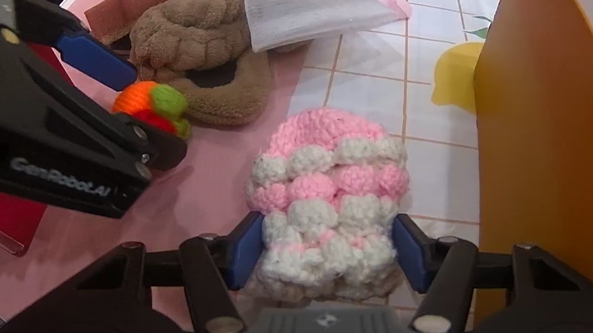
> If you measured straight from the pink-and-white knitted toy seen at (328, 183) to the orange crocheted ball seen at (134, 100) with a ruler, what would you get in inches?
Estimated: 4.2 inches.
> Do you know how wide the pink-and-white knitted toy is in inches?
About 2.4 inches across.
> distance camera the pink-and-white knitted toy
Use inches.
Close to 5.5 inches.
